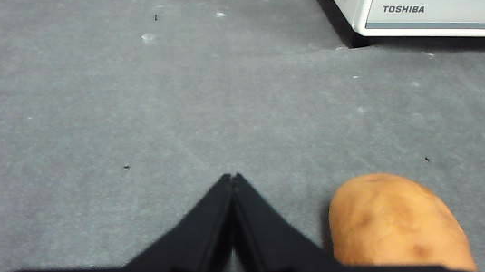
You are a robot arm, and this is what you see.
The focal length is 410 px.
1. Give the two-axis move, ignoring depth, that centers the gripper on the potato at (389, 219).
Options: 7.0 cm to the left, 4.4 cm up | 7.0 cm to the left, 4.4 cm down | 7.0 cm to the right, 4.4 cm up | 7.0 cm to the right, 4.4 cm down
7.0 cm to the right, 4.4 cm down
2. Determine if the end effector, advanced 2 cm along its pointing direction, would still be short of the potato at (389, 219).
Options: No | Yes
Yes
